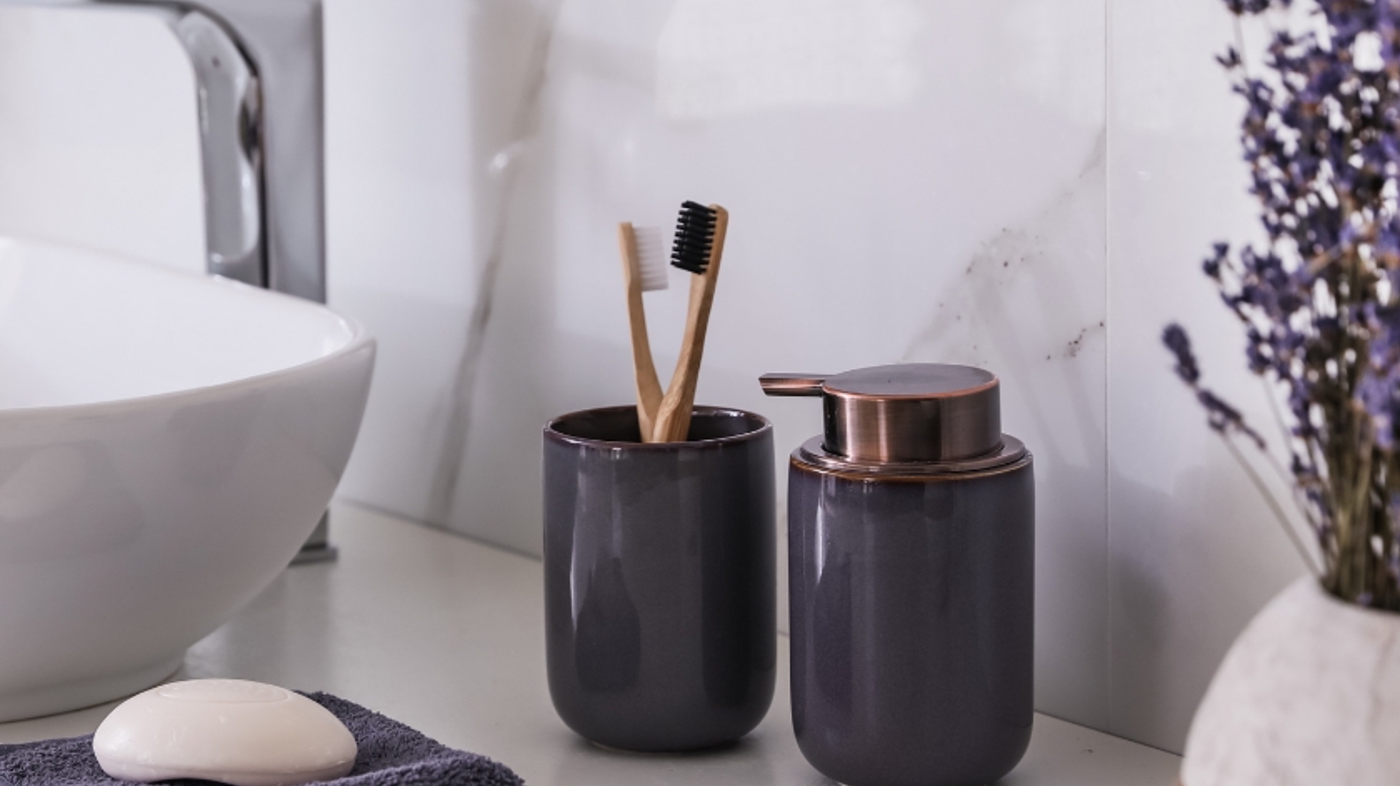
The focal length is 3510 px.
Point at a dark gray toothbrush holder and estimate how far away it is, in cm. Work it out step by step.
Location: (660, 578)
Opposite edges: (635, 408), (665, 751)
Apparent size = sqrt((665 - 635)^2 + (751 - 408)^2) = 344 px
Physical size ≈ 11.6 cm
Distance from the camera = focal length * physical size / apparent size = 3510 * 11.6 / 344 = 118.4 cm
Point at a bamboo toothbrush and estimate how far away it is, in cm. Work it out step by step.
Location: (692, 335)
Opposite edges: (672, 442), (705, 207)
Apparent size = sqrt((705 - 672)^2 + (442 - 207)^2) = 237 px
Physical size ≈ 8.1 cm
Distance from the camera = focal length * physical size / apparent size = 3510 * 8.1 / 237 = 120.0 cm
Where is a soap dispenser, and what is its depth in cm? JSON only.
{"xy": [910, 578], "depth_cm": 111.2}
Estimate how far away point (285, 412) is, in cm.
122.6
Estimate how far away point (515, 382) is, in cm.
146.7
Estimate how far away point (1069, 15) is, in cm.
119.0
